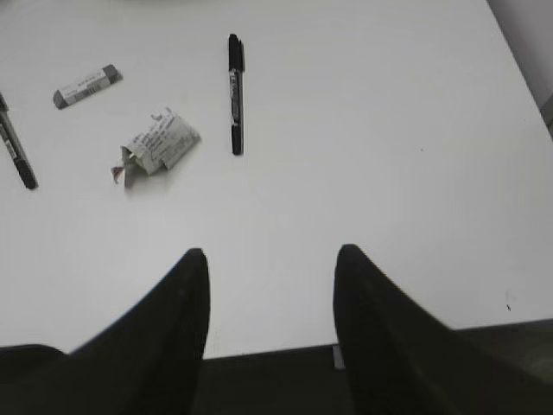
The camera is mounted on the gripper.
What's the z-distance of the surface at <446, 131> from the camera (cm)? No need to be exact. The depth is 38 cm.
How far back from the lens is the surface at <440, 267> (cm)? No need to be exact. About 33 cm from the camera.
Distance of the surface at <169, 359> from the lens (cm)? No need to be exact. Looks like 8 cm.
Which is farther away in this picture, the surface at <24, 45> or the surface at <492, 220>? The more distant is the surface at <24, 45>.
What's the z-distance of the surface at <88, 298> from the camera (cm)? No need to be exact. 32 cm.
